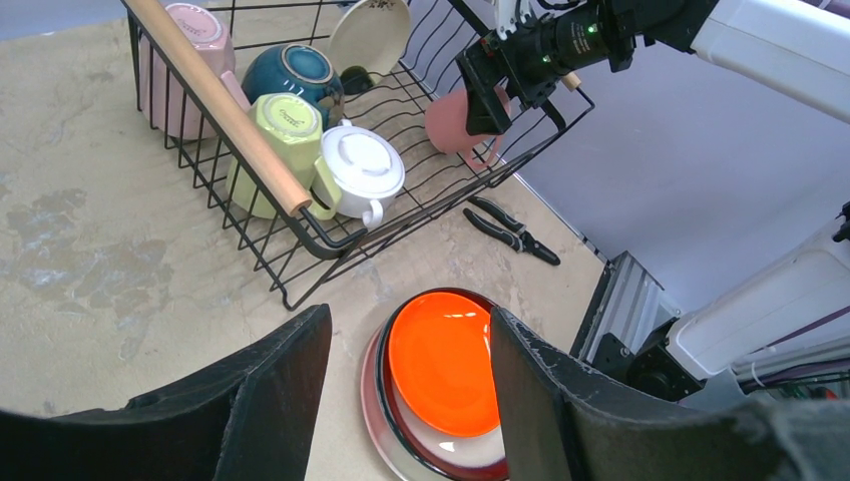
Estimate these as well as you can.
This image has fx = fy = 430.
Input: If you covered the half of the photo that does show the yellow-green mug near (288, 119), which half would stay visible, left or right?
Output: Right.
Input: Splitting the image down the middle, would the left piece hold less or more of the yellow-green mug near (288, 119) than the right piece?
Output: More.
